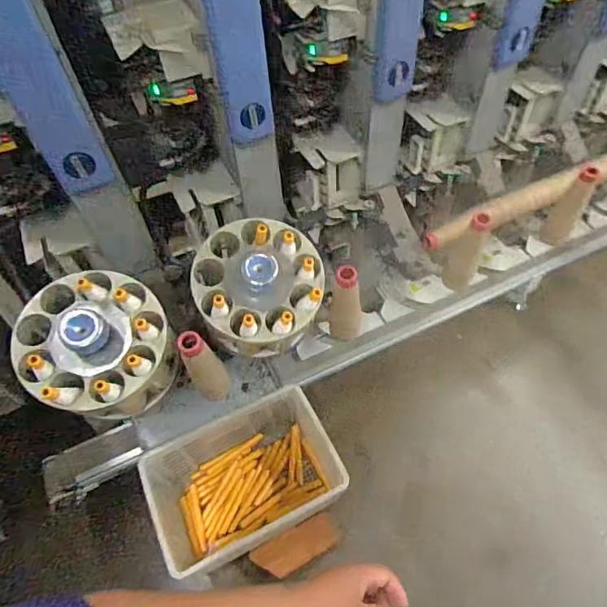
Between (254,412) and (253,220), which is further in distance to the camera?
(254,412)

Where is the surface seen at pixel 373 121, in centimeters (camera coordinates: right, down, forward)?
(16.6, -41.6, 105.5)

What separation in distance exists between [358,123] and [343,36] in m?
0.190

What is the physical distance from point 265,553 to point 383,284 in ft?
3.021

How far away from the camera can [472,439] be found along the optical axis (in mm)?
1636

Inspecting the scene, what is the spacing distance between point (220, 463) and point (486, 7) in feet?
4.620

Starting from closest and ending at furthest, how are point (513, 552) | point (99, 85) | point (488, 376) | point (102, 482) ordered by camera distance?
point (99, 85) < point (513, 552) < point (102, 482) < point (488, 376)

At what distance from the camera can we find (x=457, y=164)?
128.1 cm

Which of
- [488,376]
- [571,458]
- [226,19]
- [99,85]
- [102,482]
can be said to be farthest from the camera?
[488,376]

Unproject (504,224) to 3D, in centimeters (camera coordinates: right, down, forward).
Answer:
(55.2, -21.4, 121.9)

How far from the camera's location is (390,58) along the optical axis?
924 mm

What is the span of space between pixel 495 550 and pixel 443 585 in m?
0.177

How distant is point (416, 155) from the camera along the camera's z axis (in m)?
1.265

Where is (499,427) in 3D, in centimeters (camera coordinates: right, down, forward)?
(73.4, 46.4, 164.1)

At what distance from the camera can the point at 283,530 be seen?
1259 millimetres

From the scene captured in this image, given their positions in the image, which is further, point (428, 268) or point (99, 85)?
point (428, 268)

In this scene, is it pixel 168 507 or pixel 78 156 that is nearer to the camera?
pixel 78 156

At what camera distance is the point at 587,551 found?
44.65 inches

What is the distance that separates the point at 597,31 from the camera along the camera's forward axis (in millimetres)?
1125

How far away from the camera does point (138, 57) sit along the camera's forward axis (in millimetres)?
803

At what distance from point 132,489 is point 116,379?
2.447 feet

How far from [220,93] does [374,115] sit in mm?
362

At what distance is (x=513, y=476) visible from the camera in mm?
1519
